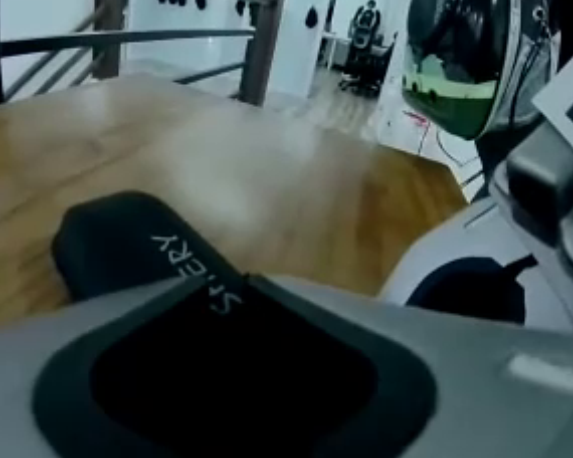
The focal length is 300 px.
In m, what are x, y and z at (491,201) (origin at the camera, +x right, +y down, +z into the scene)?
(0.093, -0.007, 0.132)

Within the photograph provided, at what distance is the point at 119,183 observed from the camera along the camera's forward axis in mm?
237

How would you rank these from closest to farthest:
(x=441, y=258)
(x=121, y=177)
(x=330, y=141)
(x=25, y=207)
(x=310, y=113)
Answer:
(x=441, y=258) < (x=25, y=207) < (x=121, y=177) < (x=330, y=141) < (x=310, y=113)

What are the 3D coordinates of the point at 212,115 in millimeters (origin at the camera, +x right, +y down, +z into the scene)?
(-106, -163, 410)

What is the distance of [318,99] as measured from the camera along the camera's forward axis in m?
3.767

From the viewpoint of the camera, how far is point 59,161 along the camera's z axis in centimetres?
23.1

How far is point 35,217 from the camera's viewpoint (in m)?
0.177

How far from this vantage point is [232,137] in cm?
36.4

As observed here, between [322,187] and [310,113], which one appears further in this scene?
[310,113]

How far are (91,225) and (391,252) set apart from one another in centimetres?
22.7

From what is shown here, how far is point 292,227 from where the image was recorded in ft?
0.847

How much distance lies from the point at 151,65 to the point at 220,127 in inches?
147.32

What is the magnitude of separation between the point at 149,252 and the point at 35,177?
182mm

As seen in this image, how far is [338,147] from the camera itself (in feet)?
1.378

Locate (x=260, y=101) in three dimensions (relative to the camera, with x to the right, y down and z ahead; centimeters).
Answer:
(-14.9, -80.2, 180.8)

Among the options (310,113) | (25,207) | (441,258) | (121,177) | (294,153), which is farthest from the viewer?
(310,113)

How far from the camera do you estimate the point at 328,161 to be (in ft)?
1.234

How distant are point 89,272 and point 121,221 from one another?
2.6cm

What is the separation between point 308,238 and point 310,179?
0.320 feet

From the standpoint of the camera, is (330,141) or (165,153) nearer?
(165,153)

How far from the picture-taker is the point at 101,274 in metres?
0.116

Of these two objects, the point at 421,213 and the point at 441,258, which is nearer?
the point at 441,258

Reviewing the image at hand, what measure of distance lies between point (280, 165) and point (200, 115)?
16.0 cm
